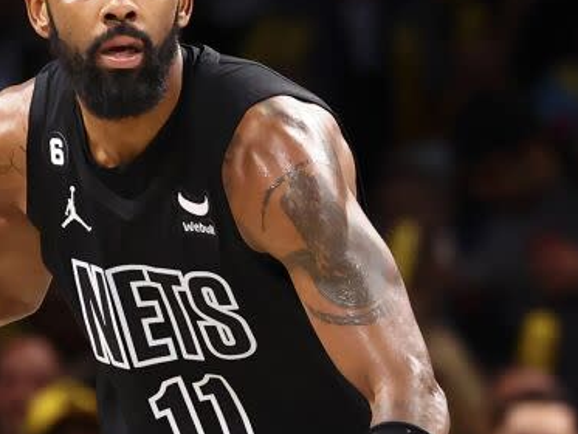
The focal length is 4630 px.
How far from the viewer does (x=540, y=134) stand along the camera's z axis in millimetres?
17550

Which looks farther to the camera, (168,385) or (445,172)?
(445,172)

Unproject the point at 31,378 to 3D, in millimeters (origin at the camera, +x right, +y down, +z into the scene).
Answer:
(-840, 529, 15086)

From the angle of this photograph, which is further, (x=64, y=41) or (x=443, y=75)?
(x=443, y=75)

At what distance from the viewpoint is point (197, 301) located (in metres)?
8.00

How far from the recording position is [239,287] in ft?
26.0

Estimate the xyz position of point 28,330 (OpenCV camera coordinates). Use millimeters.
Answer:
(-941, 412, 16716)

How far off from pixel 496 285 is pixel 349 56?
6.12ft

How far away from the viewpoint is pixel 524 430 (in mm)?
13459

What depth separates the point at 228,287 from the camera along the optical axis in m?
7.94

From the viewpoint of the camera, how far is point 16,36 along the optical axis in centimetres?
1780

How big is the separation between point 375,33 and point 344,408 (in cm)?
1122

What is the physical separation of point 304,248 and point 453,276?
940 centimetres

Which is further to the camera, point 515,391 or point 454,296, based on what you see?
point 454,296

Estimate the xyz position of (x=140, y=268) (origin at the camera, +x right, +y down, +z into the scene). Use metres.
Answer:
(-0.26, 0.09, 8.10)

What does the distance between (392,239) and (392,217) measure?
25.4 inches

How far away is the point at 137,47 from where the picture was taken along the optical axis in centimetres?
788

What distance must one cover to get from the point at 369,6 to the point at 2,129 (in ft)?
34.6

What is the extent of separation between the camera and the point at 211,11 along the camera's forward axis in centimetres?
1890

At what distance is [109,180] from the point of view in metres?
8.21

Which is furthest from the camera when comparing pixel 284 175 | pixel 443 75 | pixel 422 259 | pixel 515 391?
pixel 443 75

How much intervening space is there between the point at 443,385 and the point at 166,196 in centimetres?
694

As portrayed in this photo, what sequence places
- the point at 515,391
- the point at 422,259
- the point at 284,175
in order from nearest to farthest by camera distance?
the point at 284,175 → the point at 515,391 → the point at 422,259
